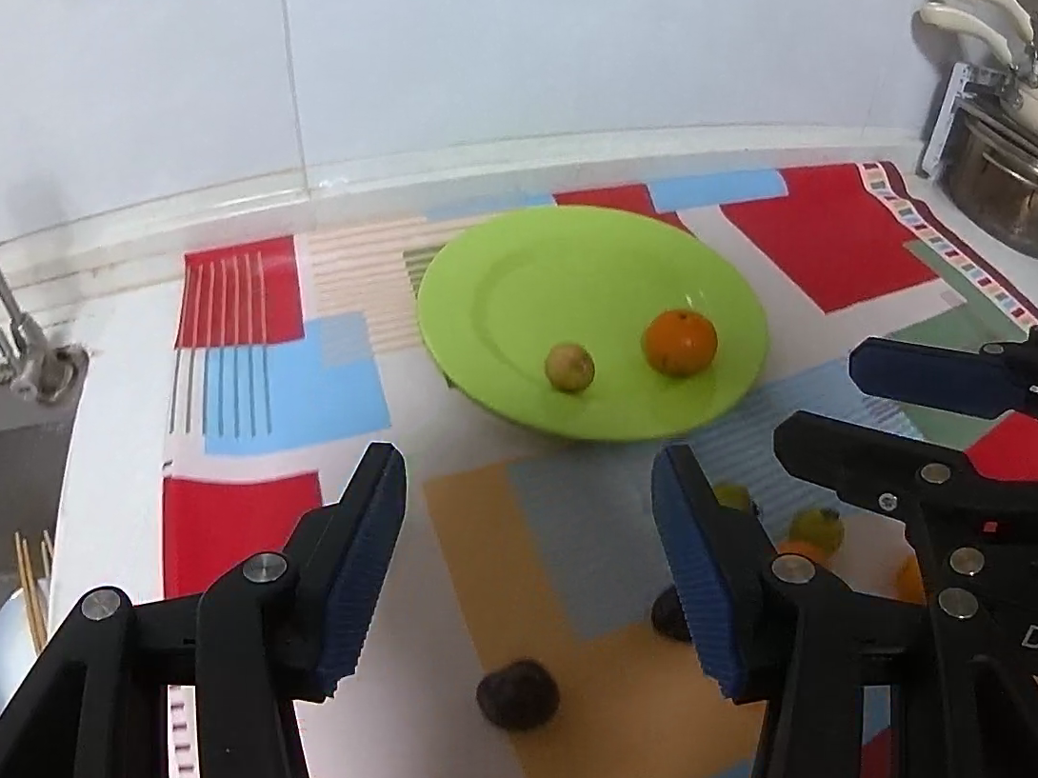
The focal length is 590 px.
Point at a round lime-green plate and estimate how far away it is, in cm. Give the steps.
Pixel: (527, 283)
Edges: (420, 289), (764, 357)
Size in pixels = √((764 - 420)² + (357 - 289)²) = 351 px
Real size ≈ 21.4 cm
Depth = focal length × real size / size in pixels = 590 × 21.4 / 351 = 36.0 cm
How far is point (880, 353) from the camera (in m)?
0.157
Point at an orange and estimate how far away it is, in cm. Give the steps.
Pixel: (680, 343)
Edges: (643, 343), (717, 343)
Size in pixels = 717 - 643 = 74 px
Real size ≈ 4.3 cm
Depth = focal length × real size / size in pixels = 590 × 4.3 / 74 = 34.3 cm
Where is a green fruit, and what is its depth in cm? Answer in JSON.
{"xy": [818, 528], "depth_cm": 23.4}
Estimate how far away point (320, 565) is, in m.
0.080
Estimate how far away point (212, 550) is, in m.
0.225
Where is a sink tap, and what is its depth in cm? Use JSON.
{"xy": [40, 373], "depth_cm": 29.5}
